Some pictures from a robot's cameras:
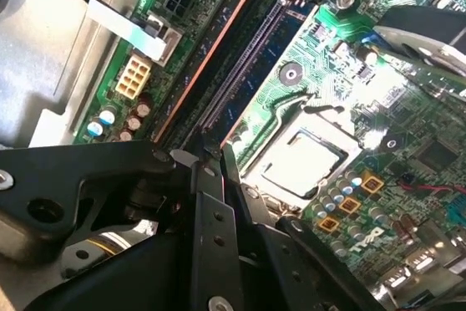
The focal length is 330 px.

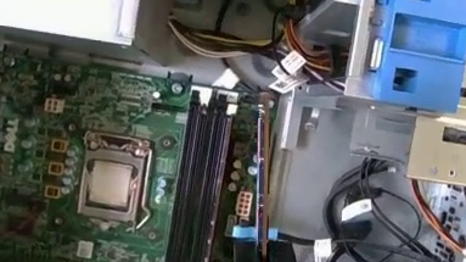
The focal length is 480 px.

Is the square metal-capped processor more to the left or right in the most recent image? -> Left.
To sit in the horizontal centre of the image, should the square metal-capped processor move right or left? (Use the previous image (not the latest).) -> Left.
